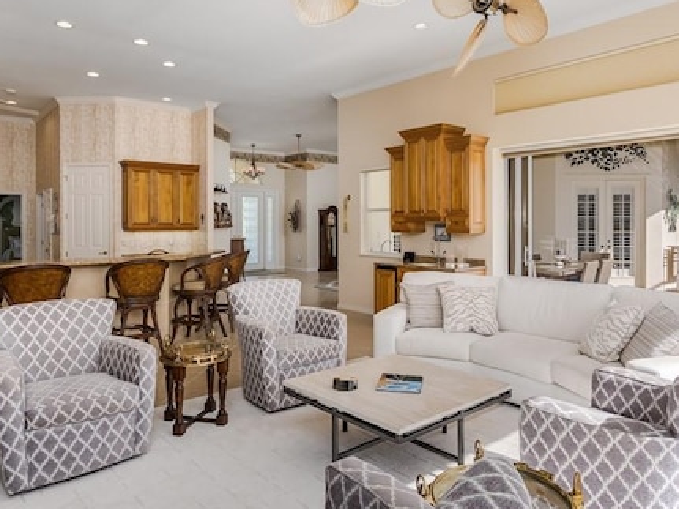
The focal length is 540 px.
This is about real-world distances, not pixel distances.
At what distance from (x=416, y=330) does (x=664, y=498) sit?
268 centimetres

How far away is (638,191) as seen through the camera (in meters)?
5.13

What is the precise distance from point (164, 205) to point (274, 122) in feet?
9.53

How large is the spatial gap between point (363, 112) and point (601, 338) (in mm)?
5229

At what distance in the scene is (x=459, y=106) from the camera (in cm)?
641

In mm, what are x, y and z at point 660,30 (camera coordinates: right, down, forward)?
(2798, -1939, 4665)

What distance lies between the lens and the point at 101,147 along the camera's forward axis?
810 cm

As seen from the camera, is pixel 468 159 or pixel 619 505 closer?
pixel 619 505

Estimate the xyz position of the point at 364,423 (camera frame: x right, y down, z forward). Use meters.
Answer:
(0.13, 0.83, 2.60)

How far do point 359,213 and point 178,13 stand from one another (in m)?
3.66

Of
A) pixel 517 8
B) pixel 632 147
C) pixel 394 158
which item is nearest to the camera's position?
pixel 517 8

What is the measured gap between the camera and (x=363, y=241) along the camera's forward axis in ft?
25.8

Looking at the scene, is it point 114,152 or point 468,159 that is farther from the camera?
point 114,152

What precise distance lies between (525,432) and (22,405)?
7.69ft

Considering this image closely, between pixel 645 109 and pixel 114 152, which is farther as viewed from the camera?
pixel 114 152

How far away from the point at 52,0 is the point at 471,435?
488cm

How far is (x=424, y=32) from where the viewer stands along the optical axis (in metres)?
5.50

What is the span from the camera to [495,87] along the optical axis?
6.02m

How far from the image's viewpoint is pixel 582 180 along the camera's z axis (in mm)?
5616

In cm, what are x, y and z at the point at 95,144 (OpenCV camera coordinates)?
(-357, -160, 811)

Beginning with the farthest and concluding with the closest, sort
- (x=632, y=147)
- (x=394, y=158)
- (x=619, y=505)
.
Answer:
(x=394, y=158)
(x=632, y=147)
(x=619, y=505)

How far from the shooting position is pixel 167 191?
331 inches

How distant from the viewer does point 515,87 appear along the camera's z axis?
5831mm
